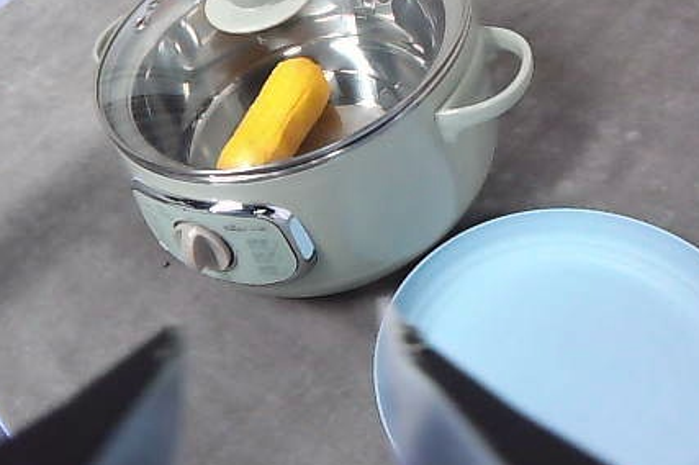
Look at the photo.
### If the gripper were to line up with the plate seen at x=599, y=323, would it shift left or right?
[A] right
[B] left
[A]

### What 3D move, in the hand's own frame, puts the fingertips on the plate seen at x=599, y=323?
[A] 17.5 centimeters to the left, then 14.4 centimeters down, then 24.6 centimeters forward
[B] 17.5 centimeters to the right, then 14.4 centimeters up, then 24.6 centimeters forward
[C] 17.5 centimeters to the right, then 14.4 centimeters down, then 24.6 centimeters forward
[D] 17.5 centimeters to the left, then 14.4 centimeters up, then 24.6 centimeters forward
[C]

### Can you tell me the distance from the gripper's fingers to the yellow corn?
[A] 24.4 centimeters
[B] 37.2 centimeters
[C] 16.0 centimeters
[B]

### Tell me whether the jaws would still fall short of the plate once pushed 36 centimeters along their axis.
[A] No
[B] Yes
[A]

